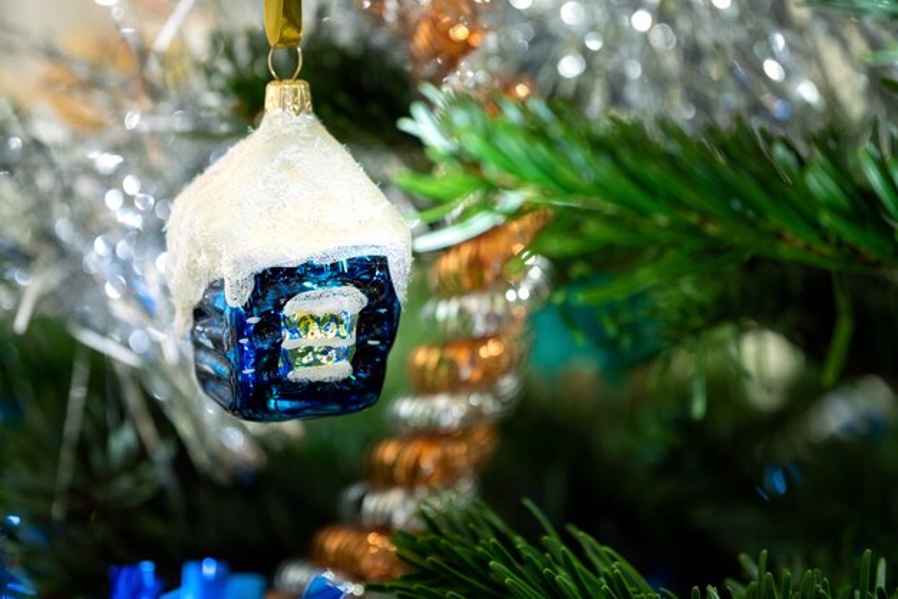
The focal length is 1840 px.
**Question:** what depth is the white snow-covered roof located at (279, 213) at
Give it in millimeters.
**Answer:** 377 mm.

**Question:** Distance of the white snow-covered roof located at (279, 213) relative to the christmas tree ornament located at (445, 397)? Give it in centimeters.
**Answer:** 12.8 cm.

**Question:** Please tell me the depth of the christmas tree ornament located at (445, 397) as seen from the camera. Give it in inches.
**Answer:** 19.4 in.

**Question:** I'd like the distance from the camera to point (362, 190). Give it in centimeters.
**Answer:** 38.7 cm.

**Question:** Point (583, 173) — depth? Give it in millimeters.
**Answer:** 412 mm.

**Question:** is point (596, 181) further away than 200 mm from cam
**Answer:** Yep.

